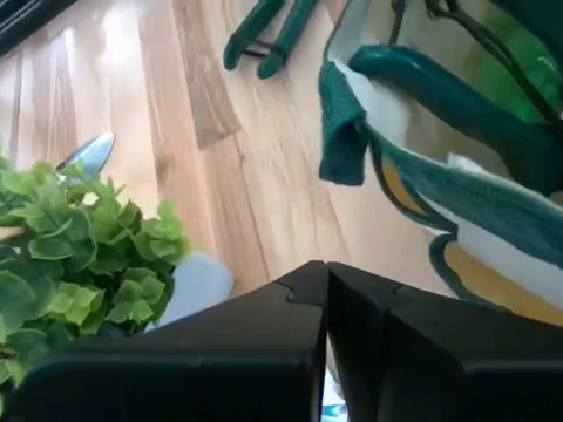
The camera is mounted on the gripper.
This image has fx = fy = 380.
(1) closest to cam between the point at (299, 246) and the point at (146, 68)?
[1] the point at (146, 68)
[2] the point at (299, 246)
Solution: 2
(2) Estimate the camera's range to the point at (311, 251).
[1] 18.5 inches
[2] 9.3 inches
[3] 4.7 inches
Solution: 2
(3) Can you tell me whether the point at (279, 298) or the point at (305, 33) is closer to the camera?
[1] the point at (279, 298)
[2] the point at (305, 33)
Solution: 1
